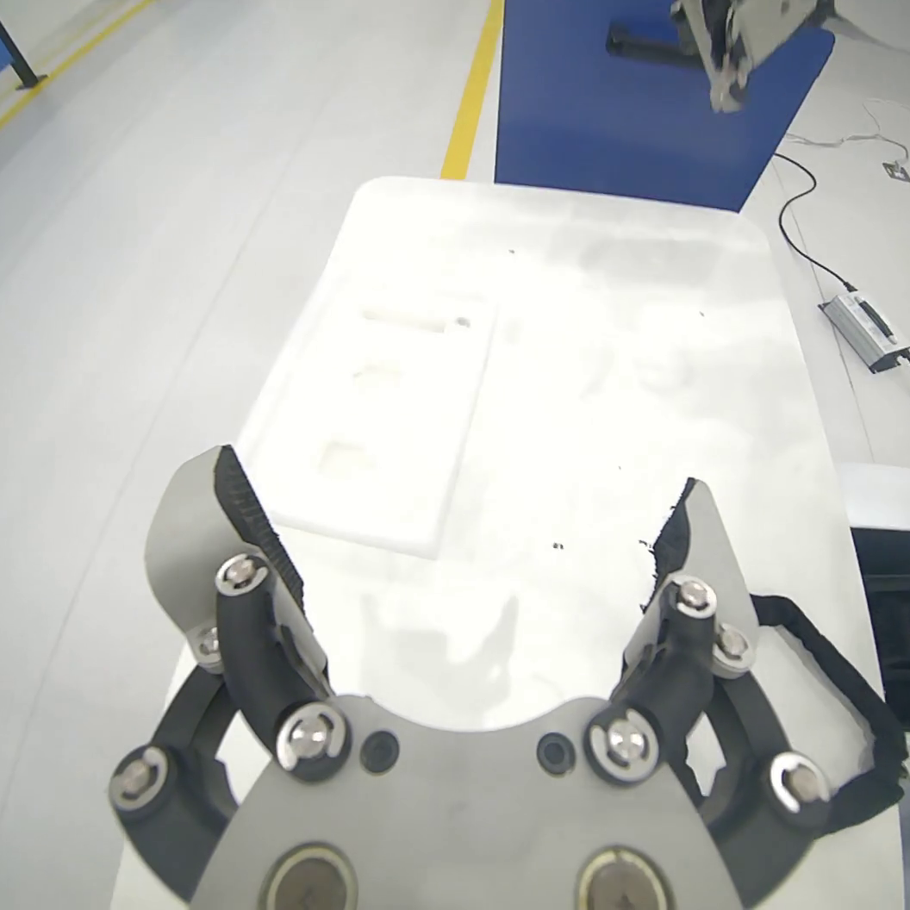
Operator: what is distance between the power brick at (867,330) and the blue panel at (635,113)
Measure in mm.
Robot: 1214 mm
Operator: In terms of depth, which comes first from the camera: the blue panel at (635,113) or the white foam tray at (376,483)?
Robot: the white foam tray
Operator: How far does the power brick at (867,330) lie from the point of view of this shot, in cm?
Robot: 121.6 cm
